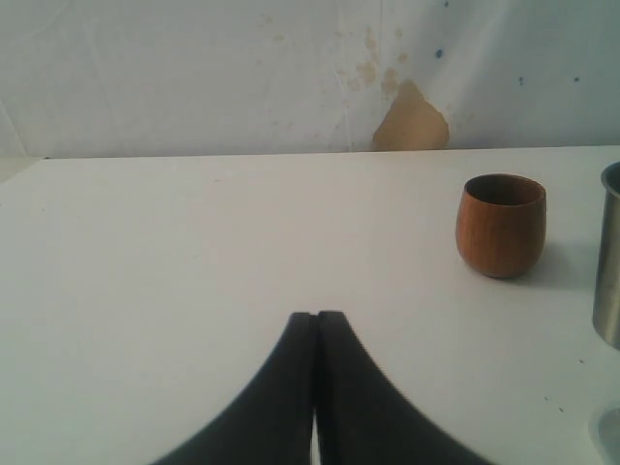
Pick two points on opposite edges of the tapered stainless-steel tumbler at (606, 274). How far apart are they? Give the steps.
Real span ≈ 12.7 cm
Edges: (606, 168), (606, 342)
Span in pixels = 342 - 168 = 174 px
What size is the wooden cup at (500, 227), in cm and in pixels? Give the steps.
Real span ≈ 9.2 cm
Edges: (498, 277), (503, 175)
Span in pixels = sqrt((503 - 498)^2 + (277 - 175)^2) = 102 px
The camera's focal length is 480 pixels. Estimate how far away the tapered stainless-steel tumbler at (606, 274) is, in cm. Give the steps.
Distance = focal length * real span / span in pixels = 480 * 12.7 / 174 = 35.0 cm
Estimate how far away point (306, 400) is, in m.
0.078
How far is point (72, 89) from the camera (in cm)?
74.8
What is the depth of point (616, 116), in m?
0.652
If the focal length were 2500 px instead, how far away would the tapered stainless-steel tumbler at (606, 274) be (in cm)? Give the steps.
Distance = focal length * real span / span in pixels = 2500 * 12.7 / 174 = 182.5 cm
